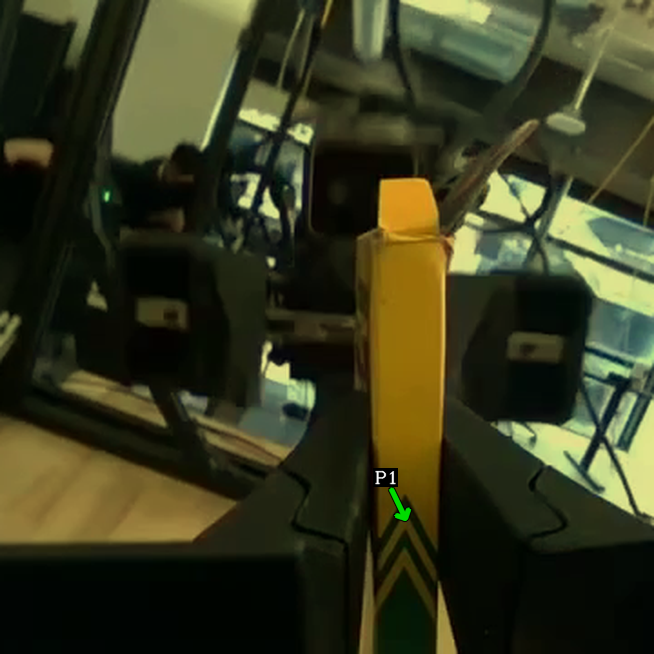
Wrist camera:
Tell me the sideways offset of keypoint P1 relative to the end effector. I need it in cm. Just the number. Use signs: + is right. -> -0.3
